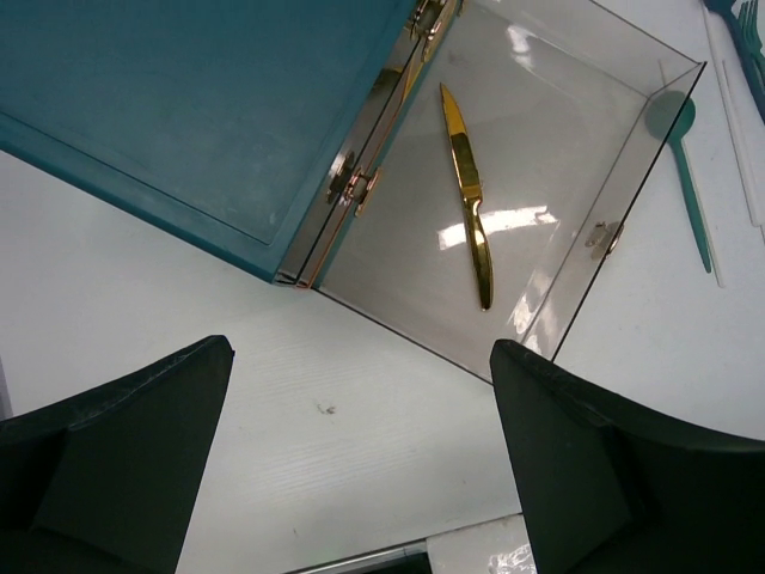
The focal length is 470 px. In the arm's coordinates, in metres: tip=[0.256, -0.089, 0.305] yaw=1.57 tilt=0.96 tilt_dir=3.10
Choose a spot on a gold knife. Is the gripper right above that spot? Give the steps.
Gold knife: pixel (466, 168)
Going straight down, the gripper lands at: (354, 334)
Offset right in the image ≈ 0.103 m
Offset up in the image ≈ 0.156 m
Image right, in the arm's axes = (cos(yaw), sin(yaw)) = (cos(1.57), sin(1.57)) = (0.001, 1.000)
Image up, in the arm's axes = (-sin(yaw), cos(yaw)) = (-1.000, 0.001)
Move = offset right × image right + offset up × image up = 0.103 × (0.001, 1.000) + 0.156 × (-1.000, 0.001) = (-0.156, 0.103) m
Target = tip + move = (0.256, -0.089) + (-0.156, 0.103) = (0.100, 0.014) m
Length of the move = √((-0.156)² + 0.103²) = 0.187 m
Lined up (within 0.02 m)? 0.187 ≥ 0.02, so no
